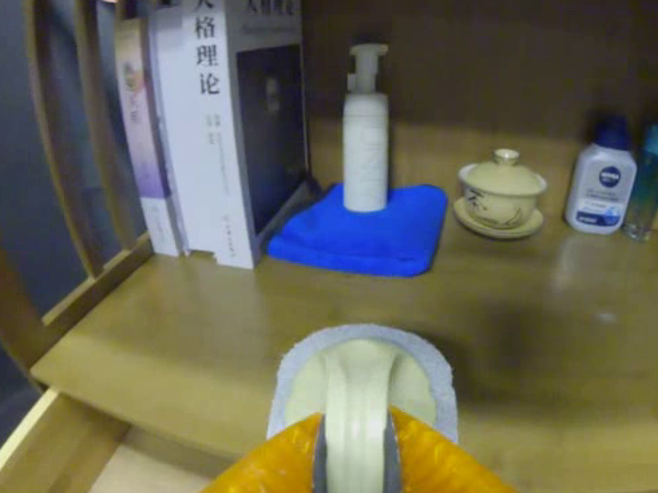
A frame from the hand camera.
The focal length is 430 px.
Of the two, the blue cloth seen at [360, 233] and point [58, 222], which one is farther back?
Point [58, 222].
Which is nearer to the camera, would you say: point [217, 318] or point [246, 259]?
Point [217, 318].
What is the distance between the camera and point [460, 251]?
368 millimeters.
